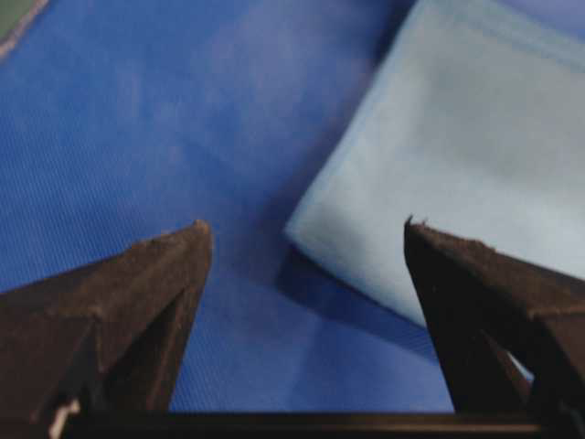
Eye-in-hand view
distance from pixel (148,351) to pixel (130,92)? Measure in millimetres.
138 mm.
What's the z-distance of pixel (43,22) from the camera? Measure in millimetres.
247 mm.
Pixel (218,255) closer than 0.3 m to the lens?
Yes.
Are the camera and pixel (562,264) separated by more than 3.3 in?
Yes.
